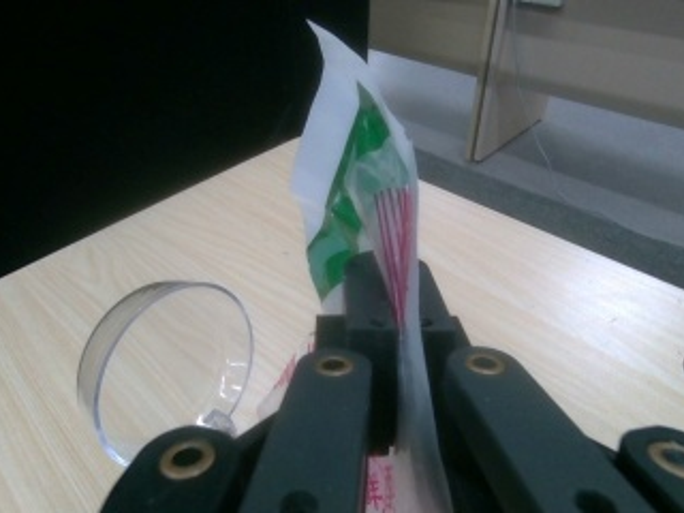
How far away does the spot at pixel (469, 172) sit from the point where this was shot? roughly 178.7 centimeters
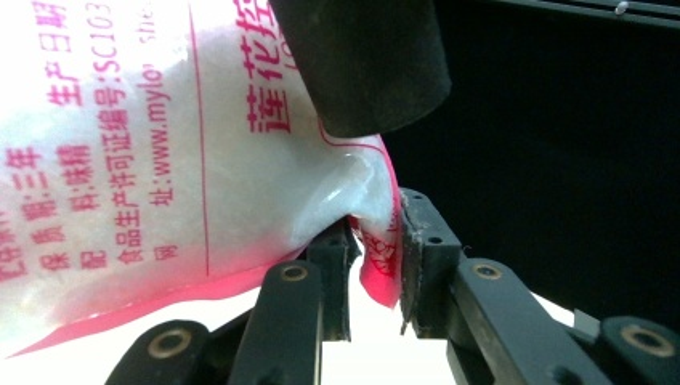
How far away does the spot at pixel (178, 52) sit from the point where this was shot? roughly 6.9 centimeters
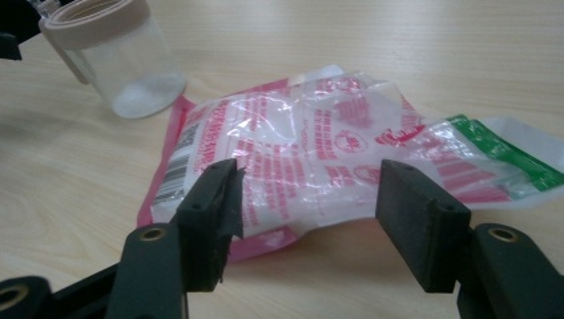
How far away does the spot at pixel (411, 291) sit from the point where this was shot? roughly 14.0 centimeters
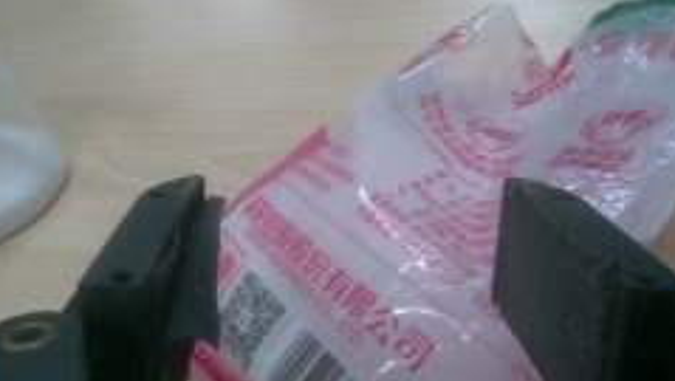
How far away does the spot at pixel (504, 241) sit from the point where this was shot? roughly 9.8 centimeters
